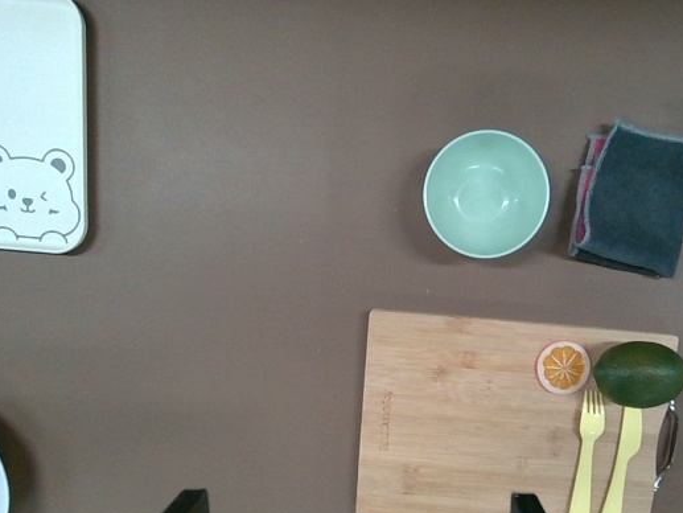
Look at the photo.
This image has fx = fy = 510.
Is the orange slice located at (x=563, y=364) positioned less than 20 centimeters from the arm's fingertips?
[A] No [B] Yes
[A] No
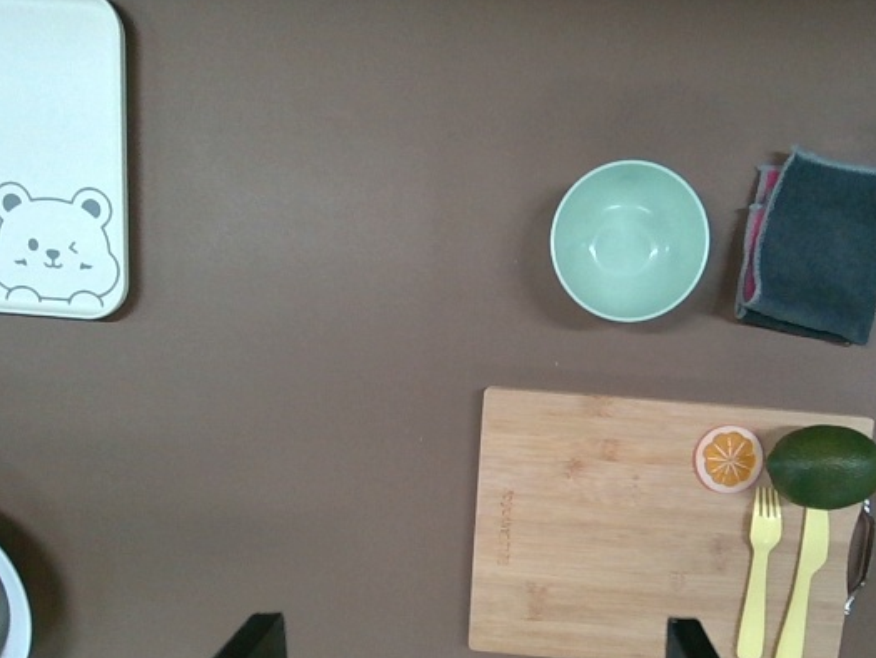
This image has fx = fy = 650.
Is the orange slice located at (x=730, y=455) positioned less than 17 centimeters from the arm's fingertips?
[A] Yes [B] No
[B] No
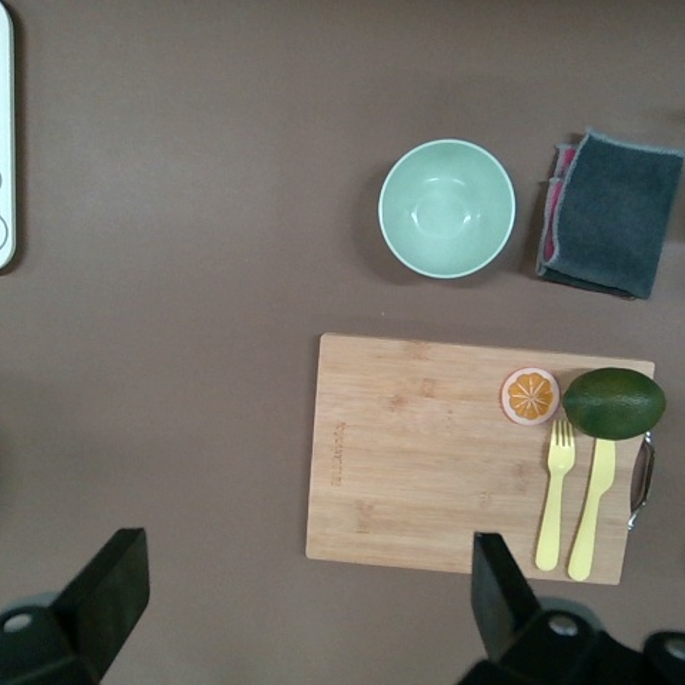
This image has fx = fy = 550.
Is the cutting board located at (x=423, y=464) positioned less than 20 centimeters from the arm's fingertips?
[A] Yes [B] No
[B] No
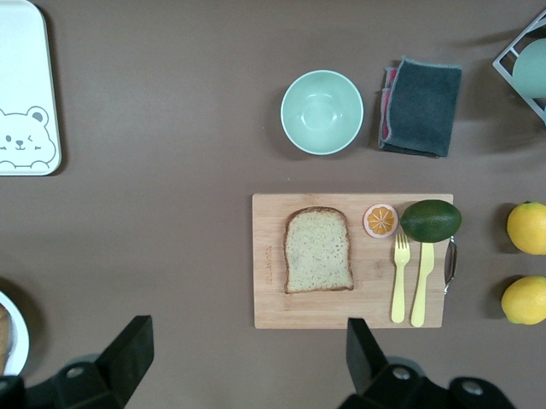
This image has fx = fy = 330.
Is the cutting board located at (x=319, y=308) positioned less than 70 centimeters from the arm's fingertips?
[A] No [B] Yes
[B] Yes
